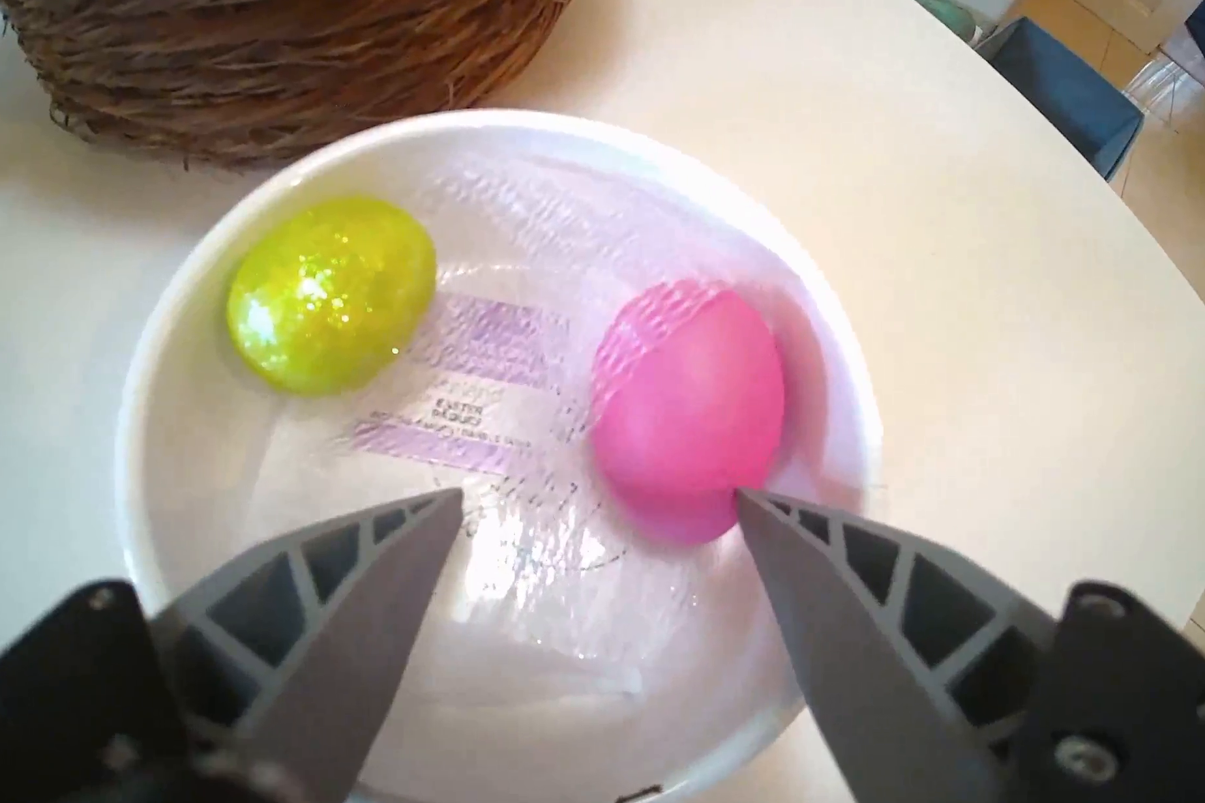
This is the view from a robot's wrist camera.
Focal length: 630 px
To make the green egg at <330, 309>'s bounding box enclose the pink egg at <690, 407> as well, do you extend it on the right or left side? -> right
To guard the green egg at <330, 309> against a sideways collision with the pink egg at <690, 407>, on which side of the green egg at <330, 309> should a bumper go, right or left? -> right
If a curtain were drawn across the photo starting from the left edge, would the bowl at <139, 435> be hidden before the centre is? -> yes
